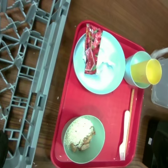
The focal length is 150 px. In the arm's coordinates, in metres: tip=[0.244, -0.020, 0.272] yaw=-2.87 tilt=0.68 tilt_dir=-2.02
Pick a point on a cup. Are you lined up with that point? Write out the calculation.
Cup: at (150, 71)
Going straight down, the gripper lands at: (21, 102)
Error right in the picture ≈ 0.340 m
Error up in the picture ≈ 0.085 m
Picture right, in the arm's axes = (cos(yaw), sin(yaw)) = (cos(-2.87), sin(-2.87)) = (-0.963, -0.268)
Picture up, in the arm's axes = (-sin(yaw), cos(yaw)) = (0.268, -0.963)
Move = error right × picture right + error up × picture up = 0.340 × (-0.963, -0.268) + 0.085 × (0.268, -0.963) = (-0.305, -0.173) m
Goal = tip + move = (0.244, -0.020) + (-0.305, -0.173) = (-0.061, -0.193) m
Length of the move = √((-0.305)² + (-0.173)²) = 0.351 m
Lined up (within 0.02 m)? 0.351 ≥ 0.02, so no
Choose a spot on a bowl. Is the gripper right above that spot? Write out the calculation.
Bowl: at (83, 140)
Going straight down, the gripper lands at: (21, 102)
Error right in the picture ≈ 0.160 m
Error up in the picture ≈ -0.107 m
Picture right, in the arm's axes = (cos(yaw), sin(yaw)) = (cos(-2.87), sin(-2.87)) = (-0.963, -0.268)
Picture up, in the arm's axes = (-sin(yaw), cos(yaw)) = (0.268, -0.963)
Move = error right × picture right + error up × picture up = 0.160 × (-0.963, -0.268) + (-0.107) × (0.268, -0.963) = (-0.183, 0.060) m
Goal = tip + move = (0.244, -0.020) + (-0.183, 0.060) = (0.061, 0.040) m
Length of the move = √((-0.183)² + 0.060²) = 0.193 m
Lined up (within 0.02 m)? 0.193 ≥ 0.02, so no
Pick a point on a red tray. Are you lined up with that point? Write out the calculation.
Red tray: at (70, 107)
Going straight down, the gripper lands at: (21, 102)
Error right in the picture ≈ 0.127 m
Error up in the picture ≈ -0.018 m
Picture right, in the arm's axes = (cos(yaw), sin(yaw)) = (cos(-2.87), sin(-2.87)) = (-0.963, -0.268)
Picture up, in the arm's axes = (-sin(yaw), cos(yaw)) = (0.268, -0.963)
Move = error right × picture right + error up × picture up = 0.127 × (-0.963, -0.268) + (-0.018) × (0.268, -0.963) = (-0.127, -0.017) m
Goal = tip + move = (0.244, -0.020) + (-0.127, -0.017) = (0.117, -0.037) m
Length of the move = √((-0.127)² + (-0.017)²) = 0.128 m
Lined up (within 0.02 m)? 0.128 ≥ 0.02, so no
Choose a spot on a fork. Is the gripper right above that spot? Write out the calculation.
Fork: at (124, 135)
Going straight down, the gripper lands at: (21, 102)
Error right in the picture ≈ 0.320 m
Error up in the picture ≈ -0.118 m
Picture right, in the arm's axes = (cos(yaw), sin(yaw)) = (cos(-2.87), sin(-2.87)) = (-0.963, -0.268)
Picture up, in the arm's axes = (-sin(yaw), cos(yaw)) = (0.268, -0.963)
Move = error right × picture right + error up × picture up = 0.320 × (-0.963, -0.268) + (-0.118) × (0.268, -0.963) = (-0.340, 0.028) m
Goal = tip + move = (0.244, -0.020) + (-0.340, 0.028) = (-0.096, 0.008) m
Length of the move = √((-0.340)² + 0.028²) = 0.341 m
Lined up (within 0.02 m)? 0.341 ≥ 0.02, so no
